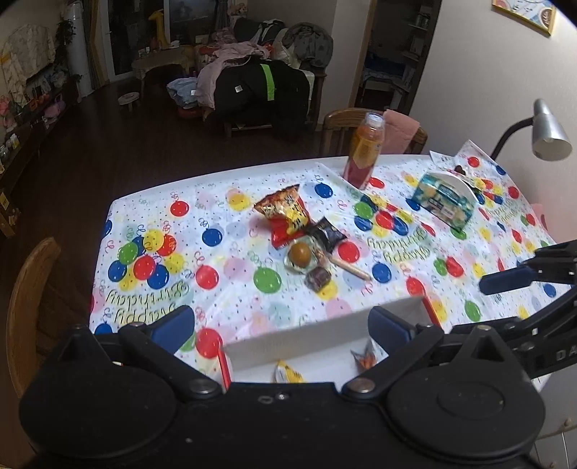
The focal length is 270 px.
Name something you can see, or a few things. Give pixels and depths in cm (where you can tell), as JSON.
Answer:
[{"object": "small brown packet", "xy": [318, 279], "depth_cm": 43.5}, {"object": "stick", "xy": [352, 269], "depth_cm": 47.2}, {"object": "desk lamp", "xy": [548, 134]}, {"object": "red-orange chip bag", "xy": [285, 213], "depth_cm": 47.7}, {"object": "round brown snack", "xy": [301, 254], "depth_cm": 46.0}, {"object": "black packet", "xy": [328, 235], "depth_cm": 49.1}]

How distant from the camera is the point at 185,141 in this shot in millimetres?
1987

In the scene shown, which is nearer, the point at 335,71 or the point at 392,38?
the point at 335,71

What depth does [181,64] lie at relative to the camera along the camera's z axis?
2494mm

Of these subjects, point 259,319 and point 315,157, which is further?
point 315,157

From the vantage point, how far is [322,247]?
0.50 m

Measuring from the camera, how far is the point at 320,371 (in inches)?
14.10

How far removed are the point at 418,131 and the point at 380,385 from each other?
111.5cm

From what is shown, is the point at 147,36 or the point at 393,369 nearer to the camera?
the point at 393,369

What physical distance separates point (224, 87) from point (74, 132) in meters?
2.06

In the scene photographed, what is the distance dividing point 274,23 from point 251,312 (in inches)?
120.01

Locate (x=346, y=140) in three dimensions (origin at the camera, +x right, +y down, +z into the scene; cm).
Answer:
(25.4, -42.1, 100.4)

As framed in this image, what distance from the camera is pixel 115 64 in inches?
121.61

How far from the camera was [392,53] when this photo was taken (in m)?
2.98

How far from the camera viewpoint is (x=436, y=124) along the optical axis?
41.61 inches

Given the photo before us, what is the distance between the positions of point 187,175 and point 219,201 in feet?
4.35

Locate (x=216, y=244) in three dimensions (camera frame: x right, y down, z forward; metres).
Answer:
(-0.122, -0.002, 0.486)

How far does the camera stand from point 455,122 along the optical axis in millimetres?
945
